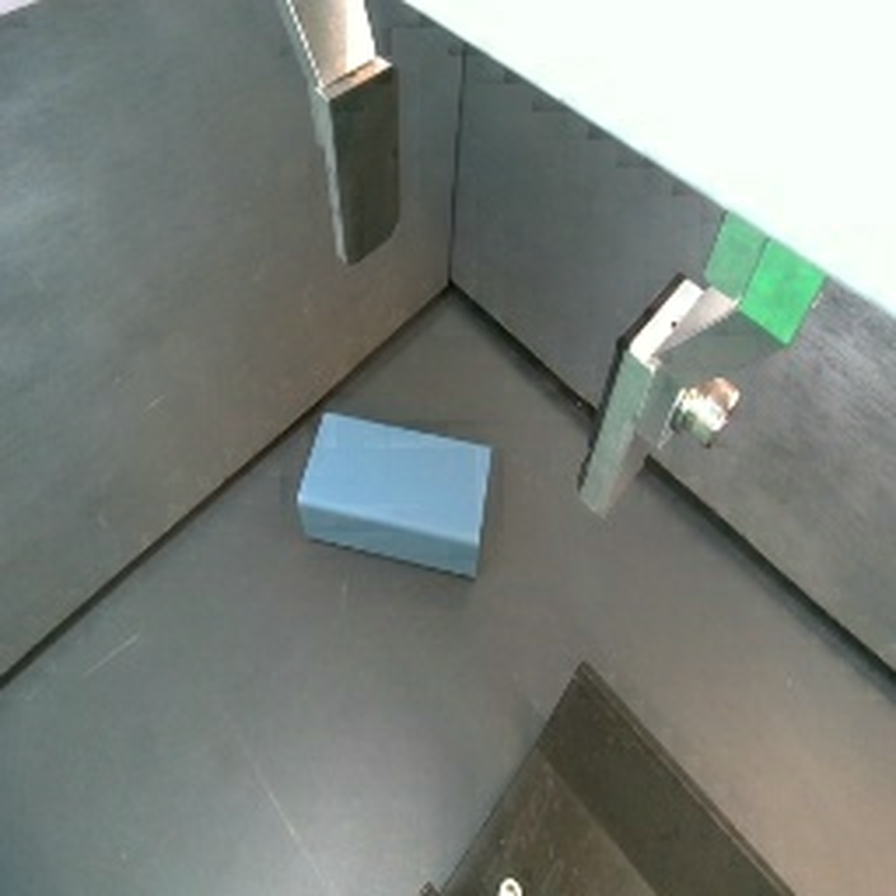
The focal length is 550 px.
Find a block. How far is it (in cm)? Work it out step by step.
Pixel: (397, 495)
Endpoints: (302, 472), (480, 512)
Apparent span = sqrt((480 - 302)^2 + (512 - 472)^2) = 182 px
Real span ≈ 9.9 cm
Distance = focal length * real span / apparent span = 550 * 9.9 / 182 = 29.9 cm
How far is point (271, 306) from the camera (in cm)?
33.9
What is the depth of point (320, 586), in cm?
30.8
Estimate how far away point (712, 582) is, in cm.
30.8
